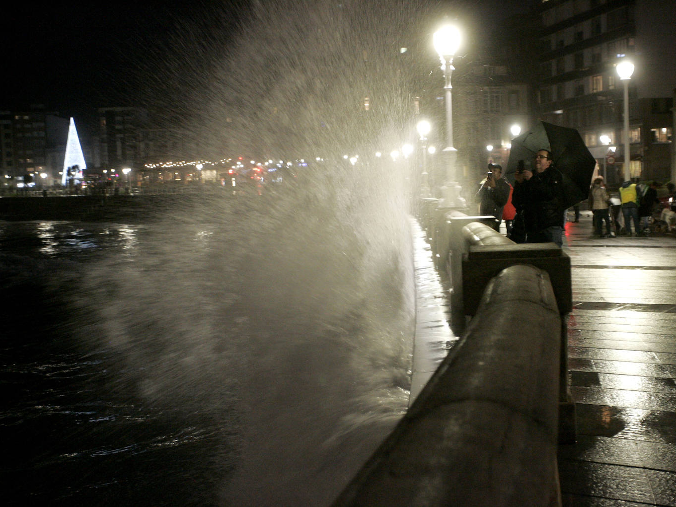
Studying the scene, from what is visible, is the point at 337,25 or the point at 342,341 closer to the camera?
the point at 342,341

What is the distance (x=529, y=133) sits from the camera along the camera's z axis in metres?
7.63

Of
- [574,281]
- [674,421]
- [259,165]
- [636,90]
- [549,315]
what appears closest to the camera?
[549,315]

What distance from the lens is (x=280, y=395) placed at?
6.03 metres

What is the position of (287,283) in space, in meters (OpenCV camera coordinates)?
(-1.11, 0.65, 13.39)

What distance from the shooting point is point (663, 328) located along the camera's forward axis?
240 inches

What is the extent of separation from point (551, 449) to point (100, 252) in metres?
25.2

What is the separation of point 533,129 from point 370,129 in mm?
58235

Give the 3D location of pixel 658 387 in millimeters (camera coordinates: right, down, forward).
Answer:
(2280, 949, 4348)

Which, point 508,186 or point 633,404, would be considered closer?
point 633,404

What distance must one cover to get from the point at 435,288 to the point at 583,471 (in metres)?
5.88

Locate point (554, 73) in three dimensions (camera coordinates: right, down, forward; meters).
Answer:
(23.52, -19.58, 66.61)

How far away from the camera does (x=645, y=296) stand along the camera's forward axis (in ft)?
26.0

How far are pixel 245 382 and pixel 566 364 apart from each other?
4.09 m

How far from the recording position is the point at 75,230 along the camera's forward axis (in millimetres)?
40246

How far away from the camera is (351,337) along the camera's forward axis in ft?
26.2

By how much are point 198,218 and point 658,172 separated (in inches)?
1504

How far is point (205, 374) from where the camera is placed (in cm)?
706

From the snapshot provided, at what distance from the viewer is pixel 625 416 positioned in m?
3.82

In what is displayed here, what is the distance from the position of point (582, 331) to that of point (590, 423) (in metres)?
2.54

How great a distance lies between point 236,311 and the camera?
35.4ft

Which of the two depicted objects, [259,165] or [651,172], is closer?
[651,172]

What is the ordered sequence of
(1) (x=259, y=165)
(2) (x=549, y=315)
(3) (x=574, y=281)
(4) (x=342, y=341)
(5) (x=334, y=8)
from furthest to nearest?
(1) (x=259, y=165) > (5) (x=334, y=8) > (3) (x=574, y=281) > (4) (x=342, y=341) > (2) (x=549, y=315)
